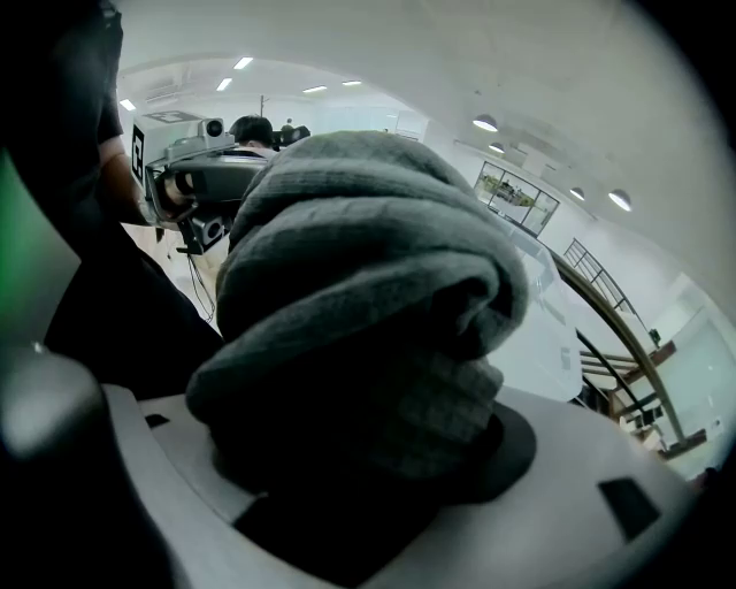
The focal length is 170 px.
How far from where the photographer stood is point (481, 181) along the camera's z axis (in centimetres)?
540.9

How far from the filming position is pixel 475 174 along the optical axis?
530.9 centimetres

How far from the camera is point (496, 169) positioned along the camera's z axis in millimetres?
4827
